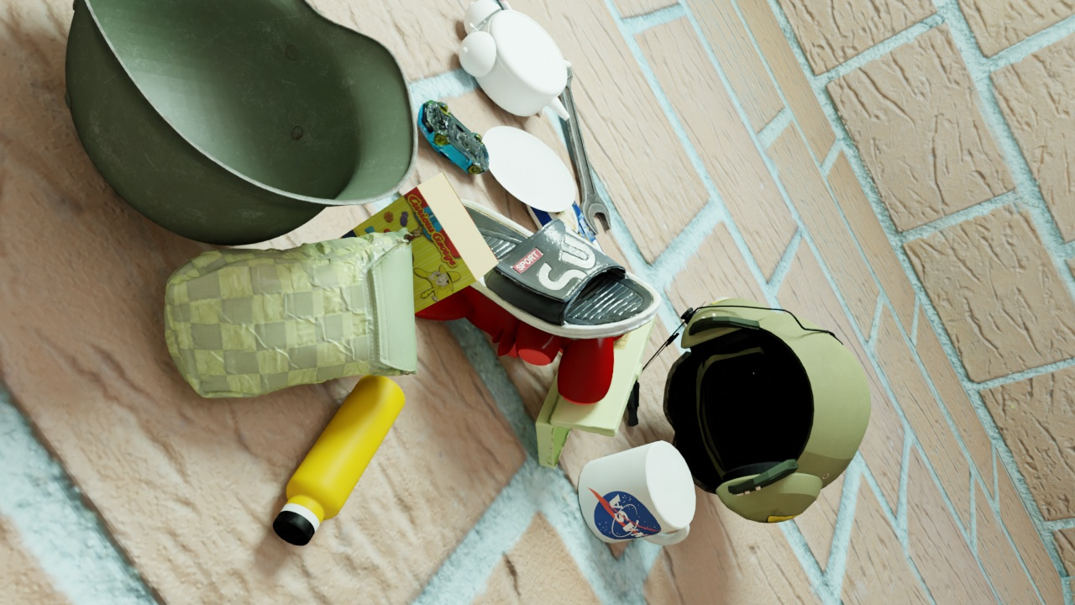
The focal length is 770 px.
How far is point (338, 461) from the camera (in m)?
0.566
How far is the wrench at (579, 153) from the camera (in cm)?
107.5
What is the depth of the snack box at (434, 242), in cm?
66.1
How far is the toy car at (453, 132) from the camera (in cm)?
84.7
